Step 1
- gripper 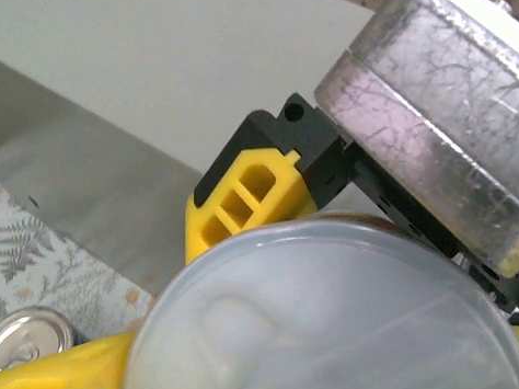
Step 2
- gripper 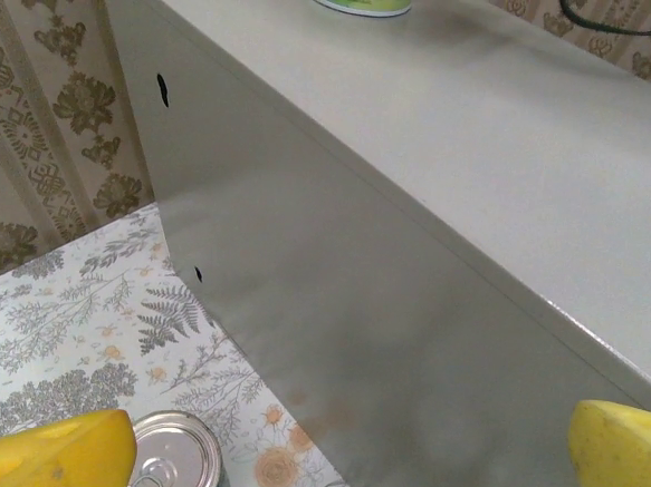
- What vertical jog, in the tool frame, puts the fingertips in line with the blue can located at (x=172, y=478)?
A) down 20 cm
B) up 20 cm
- A
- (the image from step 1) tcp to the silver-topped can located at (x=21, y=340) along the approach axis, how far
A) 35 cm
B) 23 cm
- B
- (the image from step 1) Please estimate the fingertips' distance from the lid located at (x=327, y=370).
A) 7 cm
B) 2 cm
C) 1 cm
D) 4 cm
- C
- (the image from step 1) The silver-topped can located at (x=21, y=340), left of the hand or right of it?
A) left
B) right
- A
